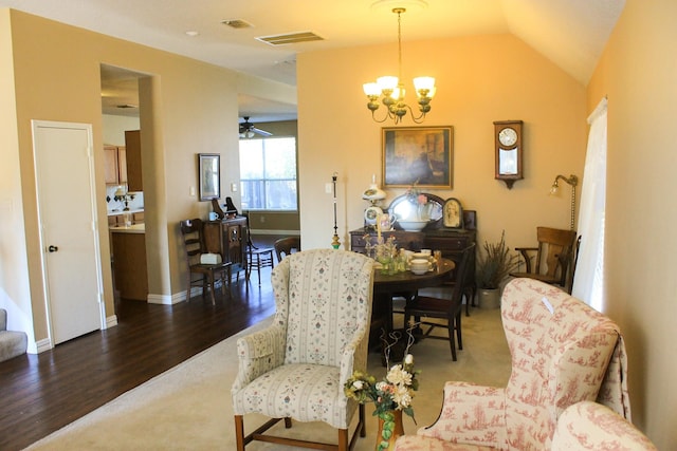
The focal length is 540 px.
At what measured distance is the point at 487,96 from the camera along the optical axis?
564cm

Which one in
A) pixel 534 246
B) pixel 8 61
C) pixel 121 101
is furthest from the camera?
pixel 121 101

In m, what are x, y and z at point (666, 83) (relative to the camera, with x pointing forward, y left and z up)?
(1.69, -1.03, 0.45)

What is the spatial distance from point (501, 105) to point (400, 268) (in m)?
2.56

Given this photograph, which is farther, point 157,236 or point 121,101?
point 121,101

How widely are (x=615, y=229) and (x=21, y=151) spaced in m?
4.47

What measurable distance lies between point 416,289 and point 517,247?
86.0 inches

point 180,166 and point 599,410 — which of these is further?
point 180,166

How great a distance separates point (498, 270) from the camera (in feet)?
18.7

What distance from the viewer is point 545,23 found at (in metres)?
3.89

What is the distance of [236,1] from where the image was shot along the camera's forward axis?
432 cm

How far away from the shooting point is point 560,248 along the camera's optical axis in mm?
5359

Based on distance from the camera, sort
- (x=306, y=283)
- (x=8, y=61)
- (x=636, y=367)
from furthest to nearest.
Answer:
(x=8, y=61), (x=306, y=283), (x=636, y=367)

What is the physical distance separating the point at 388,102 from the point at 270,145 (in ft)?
27.0

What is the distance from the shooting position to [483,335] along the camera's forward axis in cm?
481

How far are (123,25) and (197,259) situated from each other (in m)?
2.82

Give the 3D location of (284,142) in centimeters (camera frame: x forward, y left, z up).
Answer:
(1258, 128, 196)

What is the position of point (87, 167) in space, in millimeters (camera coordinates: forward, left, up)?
(5109, 2390, 553)

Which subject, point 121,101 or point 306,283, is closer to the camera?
point 306,283

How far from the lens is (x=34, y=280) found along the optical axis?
4.62 m

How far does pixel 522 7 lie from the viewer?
3.97m

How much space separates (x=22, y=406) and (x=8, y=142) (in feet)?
7.24

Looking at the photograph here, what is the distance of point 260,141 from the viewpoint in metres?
12.8
